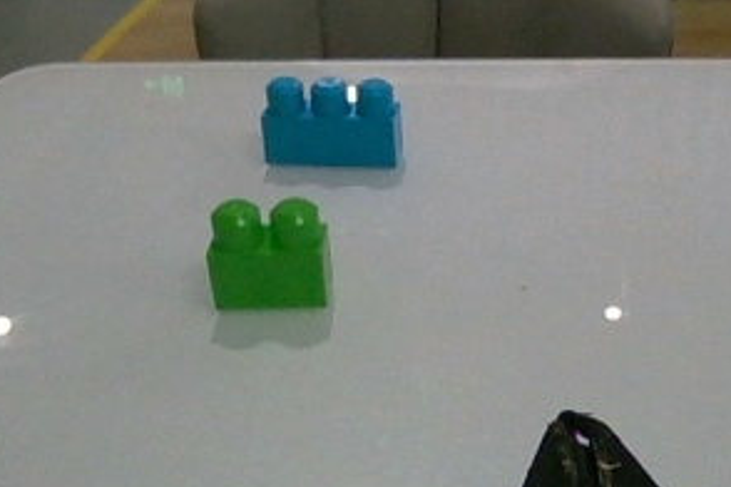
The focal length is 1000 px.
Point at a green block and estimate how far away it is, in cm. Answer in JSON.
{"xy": [272, 264], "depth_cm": 53.8}
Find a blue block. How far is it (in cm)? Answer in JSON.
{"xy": [326, 132], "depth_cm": 69.2}
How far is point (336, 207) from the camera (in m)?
0.66
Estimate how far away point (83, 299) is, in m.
0.57
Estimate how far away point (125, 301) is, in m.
0.57
